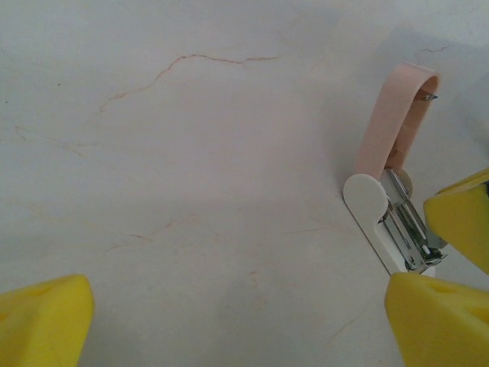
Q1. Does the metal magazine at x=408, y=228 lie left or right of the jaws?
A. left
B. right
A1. B. right

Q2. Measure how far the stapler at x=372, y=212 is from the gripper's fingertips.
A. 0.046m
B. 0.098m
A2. B. 0.098m

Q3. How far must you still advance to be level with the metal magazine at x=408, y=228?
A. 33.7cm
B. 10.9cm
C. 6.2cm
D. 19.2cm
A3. C. 6.2cm

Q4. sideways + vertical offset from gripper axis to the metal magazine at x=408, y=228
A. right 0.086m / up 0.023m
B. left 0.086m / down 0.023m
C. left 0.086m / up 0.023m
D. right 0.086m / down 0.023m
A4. D. right 0.086m / down 0.023m

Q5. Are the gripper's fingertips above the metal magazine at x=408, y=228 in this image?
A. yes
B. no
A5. B. no

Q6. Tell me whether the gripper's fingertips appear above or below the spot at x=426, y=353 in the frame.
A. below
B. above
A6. B. above

